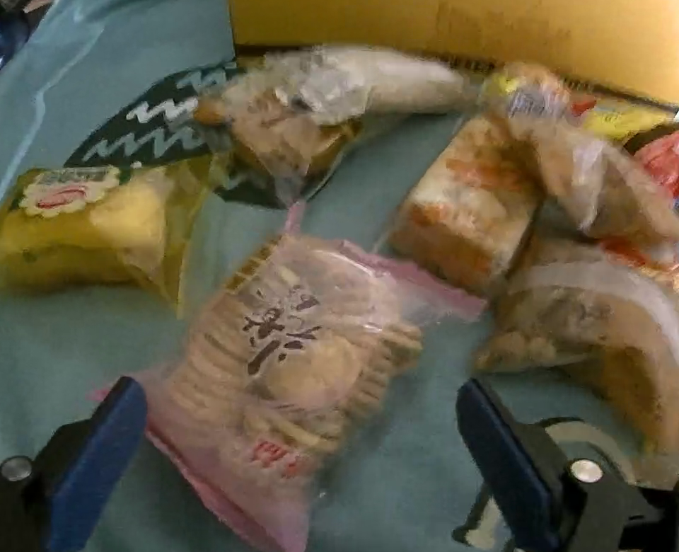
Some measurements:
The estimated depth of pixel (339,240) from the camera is 177 mm.
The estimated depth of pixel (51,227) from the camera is 126 mm.
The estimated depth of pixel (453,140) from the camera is 172 mm.
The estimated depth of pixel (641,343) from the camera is 112 mm.
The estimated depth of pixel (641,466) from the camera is 131 mm.
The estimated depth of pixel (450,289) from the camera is 161 mm.
